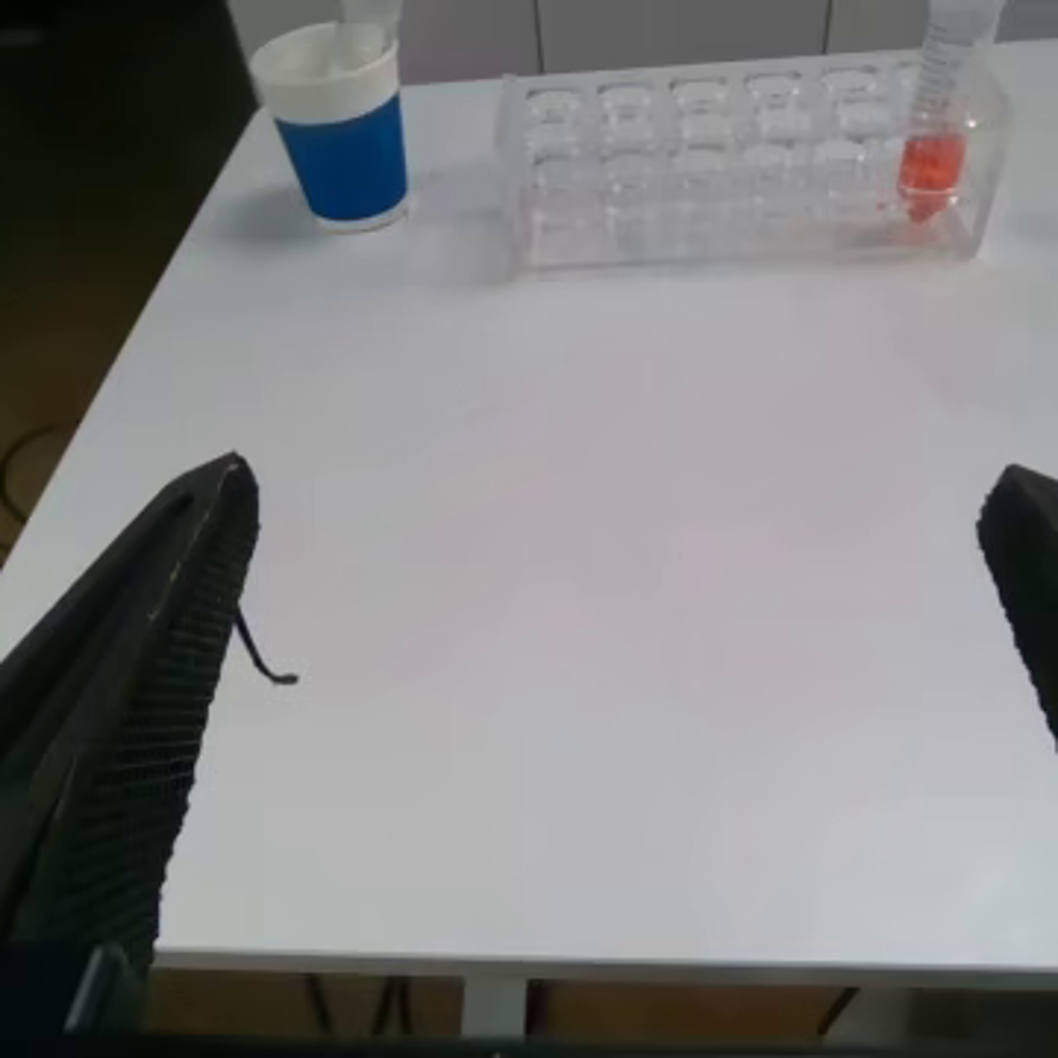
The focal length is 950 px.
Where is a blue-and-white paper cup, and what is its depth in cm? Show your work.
Position in the image: (327, 63)
Edge pixels: (280, 133), (400, 122)
Apparent size = √((400 - 280)² + (133 - 122)²) = 121 px
Real size ≈ 6.3 cm
Distance = focal length · real size / apparent size = 950 · 6.3 / 121 = 49.5 cm
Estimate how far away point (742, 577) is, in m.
0.36
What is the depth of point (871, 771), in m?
0.30
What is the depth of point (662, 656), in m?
0.34
